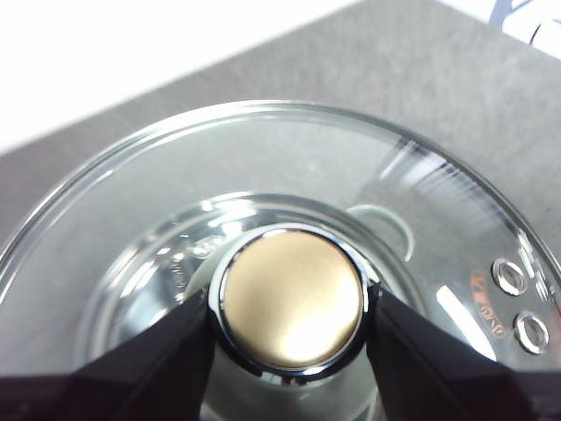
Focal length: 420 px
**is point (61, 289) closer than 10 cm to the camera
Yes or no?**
No.

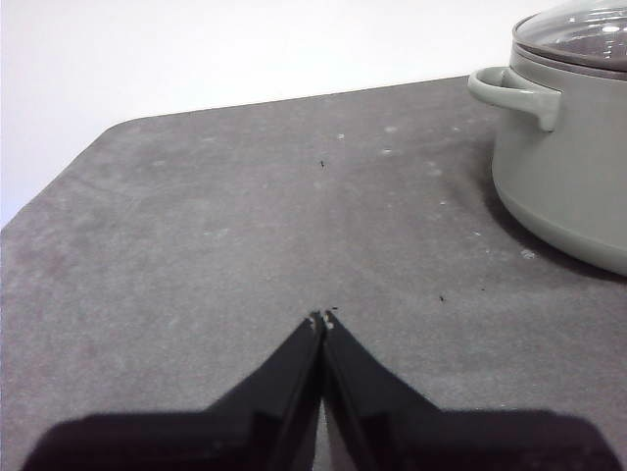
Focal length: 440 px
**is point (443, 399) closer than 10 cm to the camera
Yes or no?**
No.

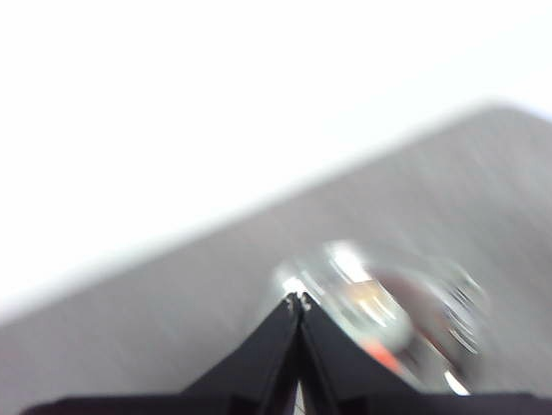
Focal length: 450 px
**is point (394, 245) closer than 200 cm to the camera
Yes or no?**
Yes.

